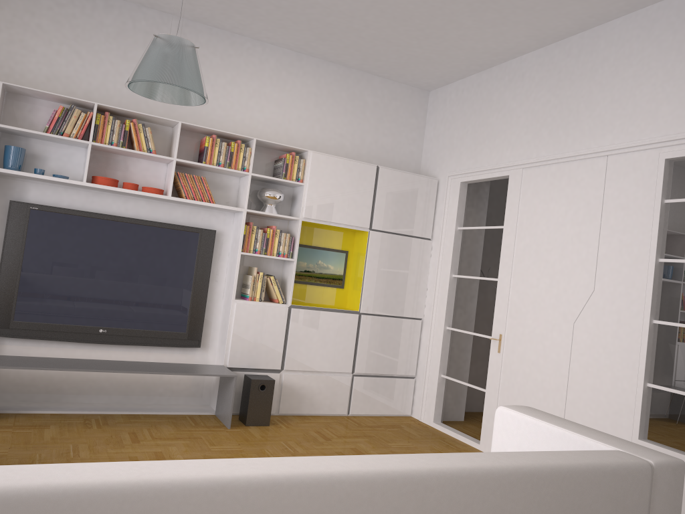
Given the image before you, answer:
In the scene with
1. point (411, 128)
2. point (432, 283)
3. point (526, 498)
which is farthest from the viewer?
point (411, 128)

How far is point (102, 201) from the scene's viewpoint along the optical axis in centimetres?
505

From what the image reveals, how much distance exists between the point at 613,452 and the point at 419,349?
409cm

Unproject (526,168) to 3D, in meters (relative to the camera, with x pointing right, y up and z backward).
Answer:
(1.57, 0.65, -5.08)

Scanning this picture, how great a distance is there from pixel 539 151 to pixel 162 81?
10.4 ft

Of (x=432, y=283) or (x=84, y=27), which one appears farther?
(x=432, y=283)

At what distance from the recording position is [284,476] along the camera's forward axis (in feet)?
4.66

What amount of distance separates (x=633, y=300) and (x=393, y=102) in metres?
3.39

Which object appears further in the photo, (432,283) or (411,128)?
(411,128)

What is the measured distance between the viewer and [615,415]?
13.1 feet

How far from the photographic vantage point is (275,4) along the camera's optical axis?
490cm

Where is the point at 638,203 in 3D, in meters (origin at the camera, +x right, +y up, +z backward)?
(2.02, 0.28, -4.06)

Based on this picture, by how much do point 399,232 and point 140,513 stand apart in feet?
16.1

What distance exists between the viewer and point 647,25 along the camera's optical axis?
418 centimetres

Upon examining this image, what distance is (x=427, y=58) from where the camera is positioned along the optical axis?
5661mm

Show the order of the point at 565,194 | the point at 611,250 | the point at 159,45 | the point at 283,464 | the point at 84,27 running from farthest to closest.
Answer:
the point at 84,27 > the point at 565,194 > the point at 611,250 > the point at 159,45 > the point at 283,464

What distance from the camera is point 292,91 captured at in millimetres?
5899

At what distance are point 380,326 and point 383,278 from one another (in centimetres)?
49

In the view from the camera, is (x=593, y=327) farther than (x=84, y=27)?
No

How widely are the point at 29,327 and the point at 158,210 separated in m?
1.40

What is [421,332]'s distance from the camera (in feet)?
20.1

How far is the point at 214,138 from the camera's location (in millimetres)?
5262

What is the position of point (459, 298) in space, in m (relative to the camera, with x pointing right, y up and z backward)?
(1.21, -0.56, -6.15)
